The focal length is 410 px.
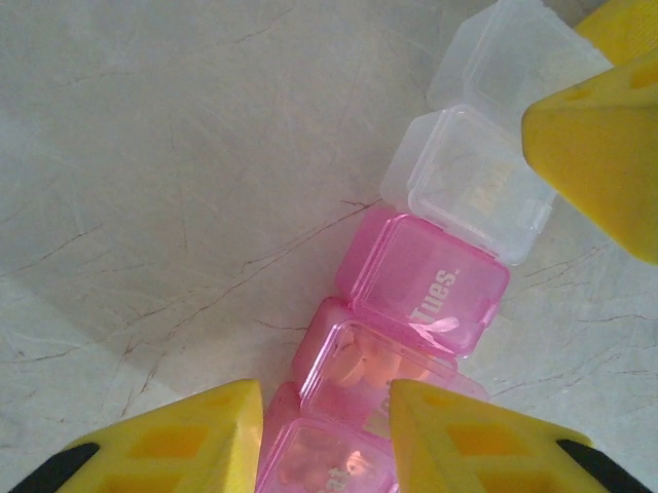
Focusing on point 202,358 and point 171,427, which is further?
point 202,358

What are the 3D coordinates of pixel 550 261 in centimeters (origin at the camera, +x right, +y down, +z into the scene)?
(7.9, 0.5, 13.9)

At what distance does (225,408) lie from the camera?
75 millimetres

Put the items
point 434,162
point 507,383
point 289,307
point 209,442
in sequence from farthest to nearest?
1. point 507,383
2. point 289,307
3. point 434,162
4. point 209,442

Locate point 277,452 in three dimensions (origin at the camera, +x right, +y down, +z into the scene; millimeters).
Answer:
(-12, 52, 102)

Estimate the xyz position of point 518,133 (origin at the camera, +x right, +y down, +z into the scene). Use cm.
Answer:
(4.8, -2.9, 9.9)

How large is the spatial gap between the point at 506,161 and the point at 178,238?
3.38 inches

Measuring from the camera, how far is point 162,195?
0.102 m

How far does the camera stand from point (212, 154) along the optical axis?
103mm

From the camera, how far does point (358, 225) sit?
117mm

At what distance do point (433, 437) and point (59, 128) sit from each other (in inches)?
4.05

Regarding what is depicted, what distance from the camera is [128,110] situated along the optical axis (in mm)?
96

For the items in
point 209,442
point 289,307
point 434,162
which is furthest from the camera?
point 289,307

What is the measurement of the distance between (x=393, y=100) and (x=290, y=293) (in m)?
0.062

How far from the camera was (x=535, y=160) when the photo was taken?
0.096 metres

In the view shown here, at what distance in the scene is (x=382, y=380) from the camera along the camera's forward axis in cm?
10.4

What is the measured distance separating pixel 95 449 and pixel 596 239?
0.159 metres

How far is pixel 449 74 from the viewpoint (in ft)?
0.348

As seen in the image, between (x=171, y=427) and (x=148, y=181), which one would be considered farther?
(x=148, y=181)

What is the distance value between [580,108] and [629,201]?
2.0 cm

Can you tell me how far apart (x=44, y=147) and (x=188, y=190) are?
33 millimetres

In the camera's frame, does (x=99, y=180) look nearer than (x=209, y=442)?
No

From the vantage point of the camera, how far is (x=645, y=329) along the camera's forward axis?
15.8 centimetres
